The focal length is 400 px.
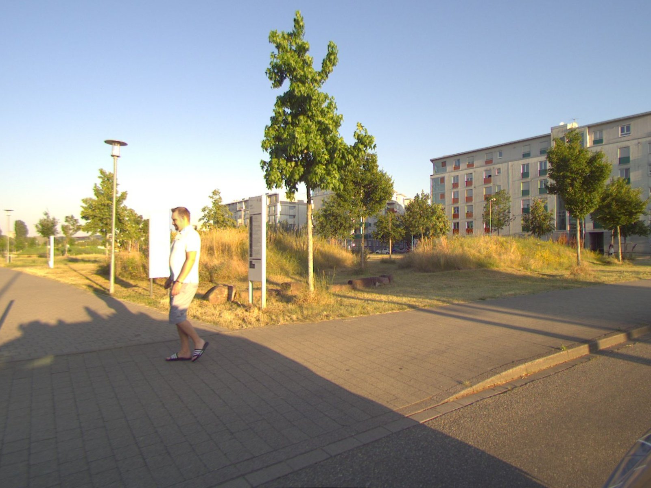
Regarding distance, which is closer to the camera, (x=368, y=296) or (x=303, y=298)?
(x=303, y=298)

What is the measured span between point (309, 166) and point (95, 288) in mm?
7895

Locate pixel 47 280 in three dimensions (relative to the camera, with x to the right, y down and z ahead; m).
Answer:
(-10.37, 1.32, 15.14)

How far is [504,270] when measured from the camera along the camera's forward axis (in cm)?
1622

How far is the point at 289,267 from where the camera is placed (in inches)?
608

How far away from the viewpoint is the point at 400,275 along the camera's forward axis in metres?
16.9

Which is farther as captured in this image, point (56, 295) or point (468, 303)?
point (56, 295)

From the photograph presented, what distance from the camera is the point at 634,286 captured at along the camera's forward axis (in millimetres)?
12232

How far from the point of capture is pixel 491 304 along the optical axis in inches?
338

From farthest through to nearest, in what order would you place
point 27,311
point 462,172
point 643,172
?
point 462,172 → point 643,172 → point 27,311

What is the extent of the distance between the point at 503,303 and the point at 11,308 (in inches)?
398

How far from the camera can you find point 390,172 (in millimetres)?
20427

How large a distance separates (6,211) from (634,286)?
38.2 meters

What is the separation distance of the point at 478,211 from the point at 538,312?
68.7m

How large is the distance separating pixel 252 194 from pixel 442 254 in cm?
1185

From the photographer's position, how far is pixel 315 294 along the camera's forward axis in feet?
28.5

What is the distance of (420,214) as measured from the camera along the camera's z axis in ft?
132

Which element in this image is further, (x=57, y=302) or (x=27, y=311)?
(x=57, y=302)

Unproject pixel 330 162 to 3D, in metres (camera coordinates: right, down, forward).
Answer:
(0.12, -1.59, 8.11)

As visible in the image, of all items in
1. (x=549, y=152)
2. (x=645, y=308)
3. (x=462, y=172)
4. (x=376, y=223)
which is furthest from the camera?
(x=462, y=172)

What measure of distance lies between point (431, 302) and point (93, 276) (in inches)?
588

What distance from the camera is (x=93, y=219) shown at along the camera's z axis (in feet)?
90.5

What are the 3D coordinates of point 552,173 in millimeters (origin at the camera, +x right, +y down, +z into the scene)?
(8964, -2685, 15888)
